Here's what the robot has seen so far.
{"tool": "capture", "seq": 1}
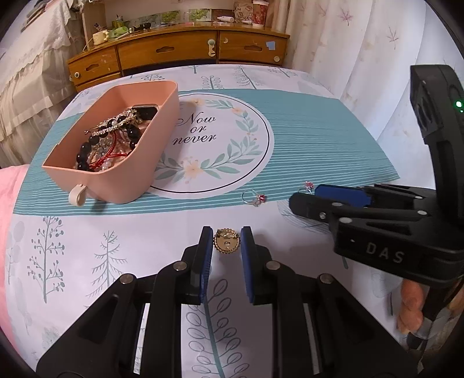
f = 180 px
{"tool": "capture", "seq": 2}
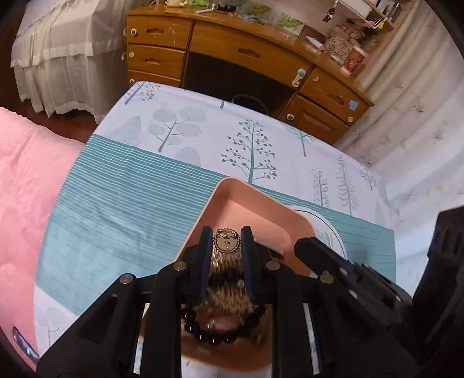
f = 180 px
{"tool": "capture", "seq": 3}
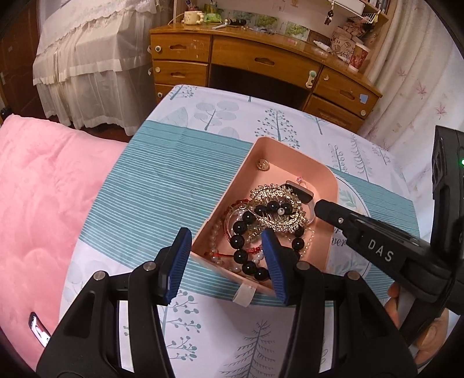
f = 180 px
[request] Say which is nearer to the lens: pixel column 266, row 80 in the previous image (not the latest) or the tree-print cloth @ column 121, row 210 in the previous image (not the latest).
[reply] the tree-print cloth @ column 121, row 210 in the previous image (not the latest)
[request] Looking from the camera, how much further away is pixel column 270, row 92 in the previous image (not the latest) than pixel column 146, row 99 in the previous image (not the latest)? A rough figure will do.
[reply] ~17 inches
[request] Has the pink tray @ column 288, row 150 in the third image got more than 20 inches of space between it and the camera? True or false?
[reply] false
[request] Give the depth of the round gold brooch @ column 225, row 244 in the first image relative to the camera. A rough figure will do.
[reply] ~5 inches
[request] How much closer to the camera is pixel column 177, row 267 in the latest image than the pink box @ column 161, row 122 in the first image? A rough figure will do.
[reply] 4 inches
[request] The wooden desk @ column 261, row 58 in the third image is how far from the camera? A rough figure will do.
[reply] ~25 inches
